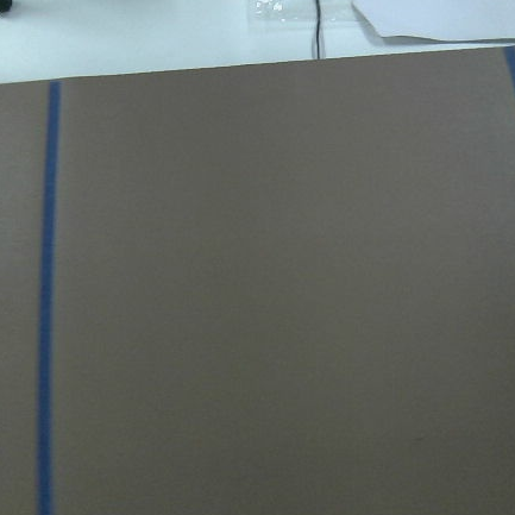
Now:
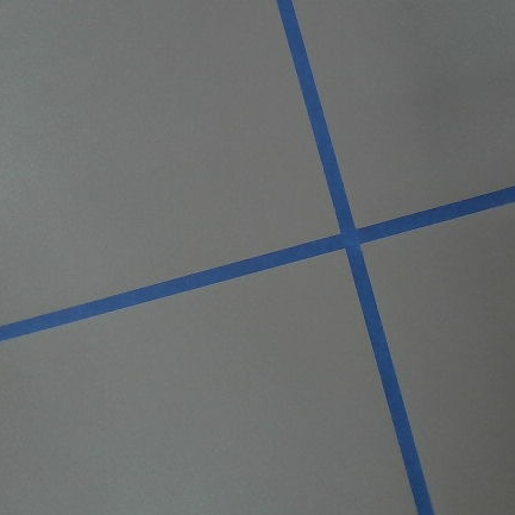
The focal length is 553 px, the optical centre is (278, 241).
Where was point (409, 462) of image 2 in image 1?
out of view
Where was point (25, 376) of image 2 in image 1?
out of view
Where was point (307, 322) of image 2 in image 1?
out of view
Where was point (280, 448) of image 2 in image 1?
out of view
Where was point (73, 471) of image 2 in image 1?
out of view
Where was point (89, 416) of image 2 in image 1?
out of view
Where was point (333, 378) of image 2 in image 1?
out of view
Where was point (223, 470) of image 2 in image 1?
out of view
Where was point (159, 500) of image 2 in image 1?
out of view
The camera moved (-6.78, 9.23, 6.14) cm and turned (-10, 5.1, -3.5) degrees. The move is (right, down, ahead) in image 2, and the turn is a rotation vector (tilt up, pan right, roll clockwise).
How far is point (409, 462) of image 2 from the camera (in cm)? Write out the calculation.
Match in image 1: out of view, so can't triangulate
Depth by eye: about 35.6 cm
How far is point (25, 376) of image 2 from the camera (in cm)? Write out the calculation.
Match in image 1: out of view, so can't triangulate
Depth by eye: about 37.9 cm
